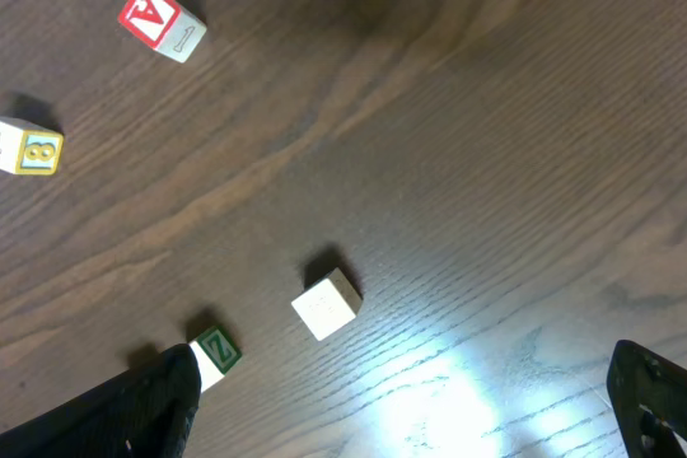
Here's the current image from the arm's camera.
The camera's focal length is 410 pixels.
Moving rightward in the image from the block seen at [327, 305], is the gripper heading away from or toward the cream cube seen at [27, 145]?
Away from
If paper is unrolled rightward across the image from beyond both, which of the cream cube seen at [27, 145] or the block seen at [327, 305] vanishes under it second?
The block
